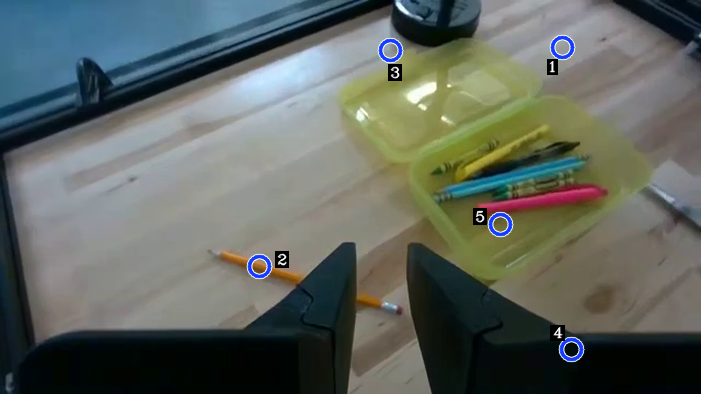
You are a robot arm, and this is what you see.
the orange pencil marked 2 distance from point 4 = 31.9 cm
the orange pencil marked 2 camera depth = 33.3 cm
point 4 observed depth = 3.8 cm
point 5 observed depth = 36.0 cm
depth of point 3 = 48.8 cm
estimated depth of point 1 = 49.9 cm
